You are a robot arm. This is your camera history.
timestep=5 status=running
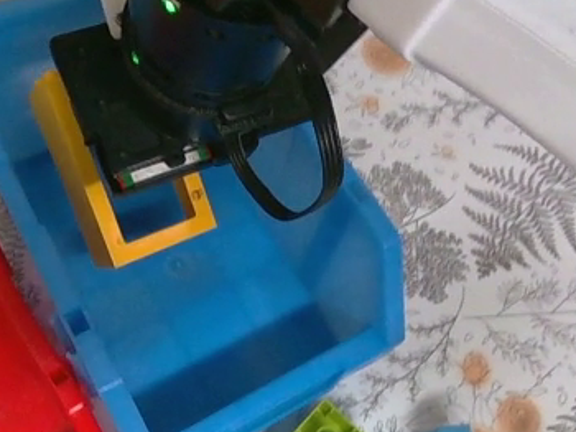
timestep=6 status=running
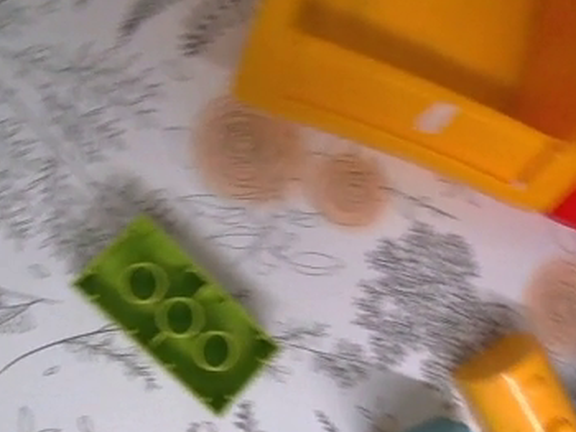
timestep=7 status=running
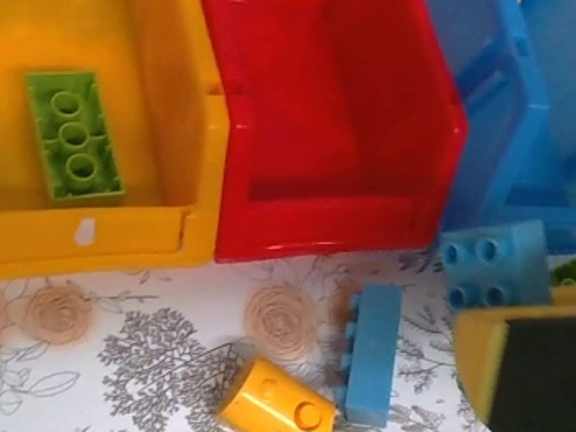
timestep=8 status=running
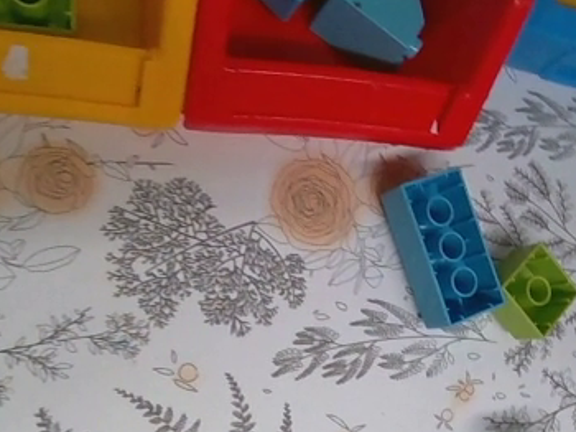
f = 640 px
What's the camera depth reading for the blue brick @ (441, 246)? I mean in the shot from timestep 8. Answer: Approx. 0.274 metres
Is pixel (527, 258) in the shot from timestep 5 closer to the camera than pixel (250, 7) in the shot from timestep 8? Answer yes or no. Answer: No
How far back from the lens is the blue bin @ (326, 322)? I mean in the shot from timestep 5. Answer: Approx. 0.389 metres
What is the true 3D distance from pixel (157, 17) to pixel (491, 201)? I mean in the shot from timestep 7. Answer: Approx. 0.180 metres
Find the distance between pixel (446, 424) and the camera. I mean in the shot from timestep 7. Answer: Approx. 0.331 metres
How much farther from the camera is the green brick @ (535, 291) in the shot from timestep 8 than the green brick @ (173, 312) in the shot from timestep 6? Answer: 0.087 metres
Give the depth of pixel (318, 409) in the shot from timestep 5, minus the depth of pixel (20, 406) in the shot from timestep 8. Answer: 0.124 metres
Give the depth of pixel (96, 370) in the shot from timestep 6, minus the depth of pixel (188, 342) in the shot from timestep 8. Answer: -0.036 metres
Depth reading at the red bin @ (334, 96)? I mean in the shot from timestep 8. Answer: Approx. 0.251 metres
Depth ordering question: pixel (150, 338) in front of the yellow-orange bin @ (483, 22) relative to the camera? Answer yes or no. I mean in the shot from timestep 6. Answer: Yes
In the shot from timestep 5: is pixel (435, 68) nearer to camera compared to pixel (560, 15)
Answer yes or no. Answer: No
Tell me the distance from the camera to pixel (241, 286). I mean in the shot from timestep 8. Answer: Approx. 0.264 metres
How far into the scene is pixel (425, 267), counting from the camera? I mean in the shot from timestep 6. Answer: Approx. 0.249 metres
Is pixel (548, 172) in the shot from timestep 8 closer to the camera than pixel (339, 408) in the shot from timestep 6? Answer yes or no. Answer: No
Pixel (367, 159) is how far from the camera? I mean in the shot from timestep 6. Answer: Approx. 0.247 metres
